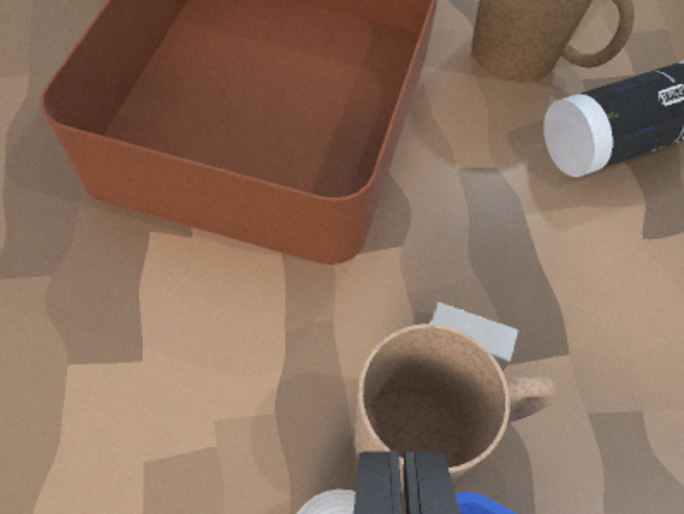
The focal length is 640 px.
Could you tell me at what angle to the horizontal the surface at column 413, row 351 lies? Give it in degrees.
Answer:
88
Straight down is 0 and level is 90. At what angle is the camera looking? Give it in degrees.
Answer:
29
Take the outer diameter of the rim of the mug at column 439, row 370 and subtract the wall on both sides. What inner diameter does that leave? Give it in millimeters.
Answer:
66
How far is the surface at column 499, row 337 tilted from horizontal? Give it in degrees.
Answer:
0
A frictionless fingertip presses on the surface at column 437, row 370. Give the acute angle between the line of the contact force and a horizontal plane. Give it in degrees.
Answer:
2
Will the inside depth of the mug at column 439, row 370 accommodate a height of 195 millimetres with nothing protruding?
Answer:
Nope
